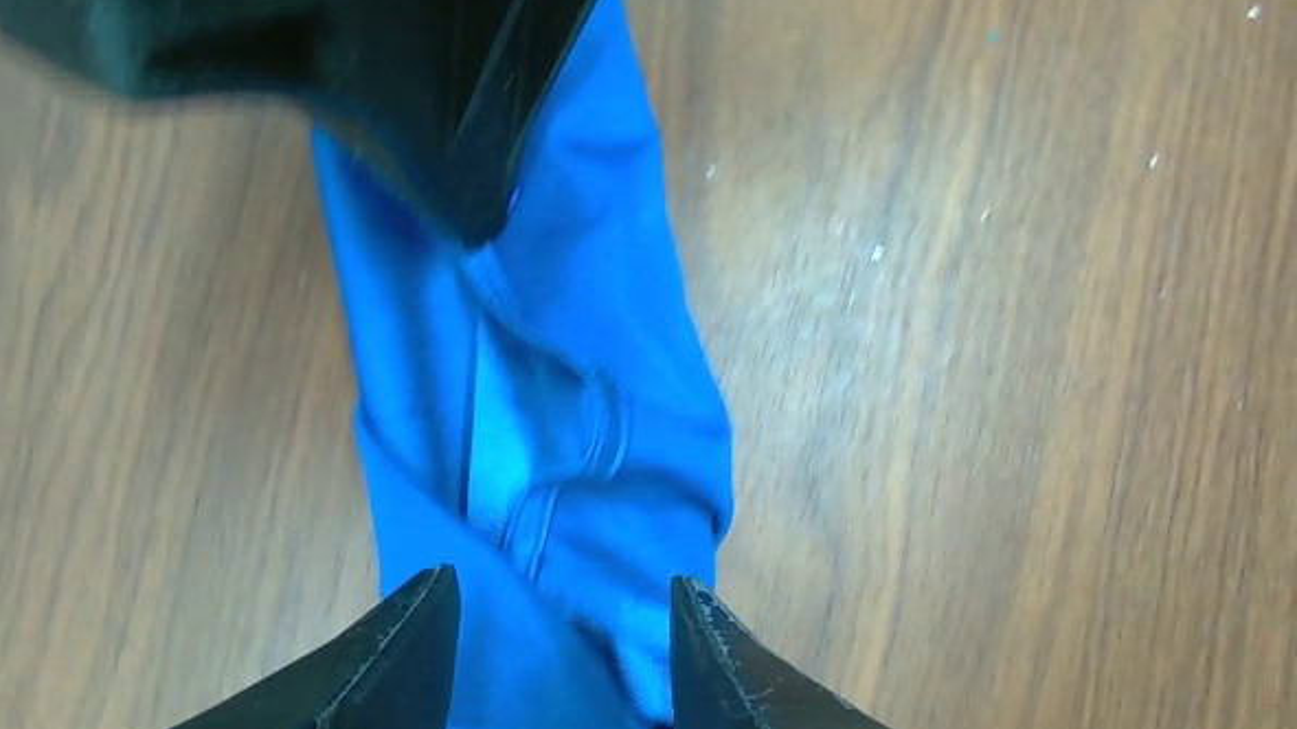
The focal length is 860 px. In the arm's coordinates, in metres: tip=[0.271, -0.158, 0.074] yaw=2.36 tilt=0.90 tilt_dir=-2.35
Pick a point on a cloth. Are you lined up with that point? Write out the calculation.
Cloth: pixel (543, 424)
Spot straight below the gripper: (570, 574)
Offset right in the image ≈ -0.006 m
Offset up in the image ≈ 0.033 m
Image right, in the arm's axes = (cos(yaw), sin(yaw)) = (cos(2.36), sin(2.36)) = (-0.710, 0.704)
Image up, in the arm's axes = (-sin(yaw), cos(yaw)) = (-0.704, -0.710)
Move = offset right × image right + offset up × image up = -0.006 × (-0.710, 0.704) + 0.033 × (-0.704, -0.710) = (-0.019, -0.028) m
Target = tip + move = (0.271, -0.158) + (-0.019, -0.028) = (0.252, -0.186) m
Length of the move = √((-0.019)² + (-0.028)²) = 0.034 m
Lined up (within 0.02 m)? 0.034 ≥ 0.02, so no
